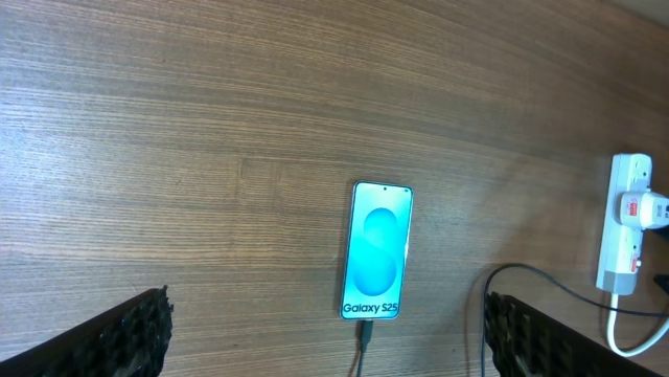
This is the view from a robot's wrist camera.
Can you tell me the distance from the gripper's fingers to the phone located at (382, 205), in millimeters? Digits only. 274
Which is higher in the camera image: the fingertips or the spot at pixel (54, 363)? the fingertips
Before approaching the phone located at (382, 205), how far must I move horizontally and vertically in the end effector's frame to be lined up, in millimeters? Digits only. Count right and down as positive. (50, 103)
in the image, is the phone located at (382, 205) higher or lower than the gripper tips higher
